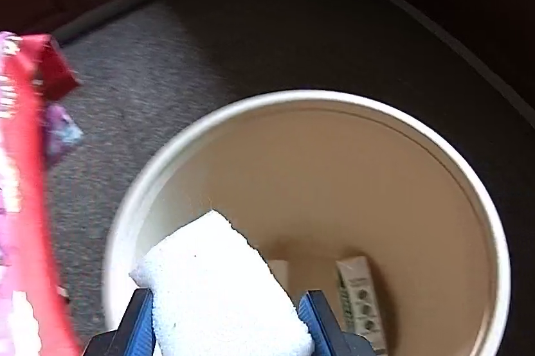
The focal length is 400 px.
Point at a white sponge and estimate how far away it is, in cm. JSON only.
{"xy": [230, 332], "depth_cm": 10.4}
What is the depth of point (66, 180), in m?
0.920
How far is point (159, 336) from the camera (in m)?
0.110
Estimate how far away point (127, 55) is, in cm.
111.6
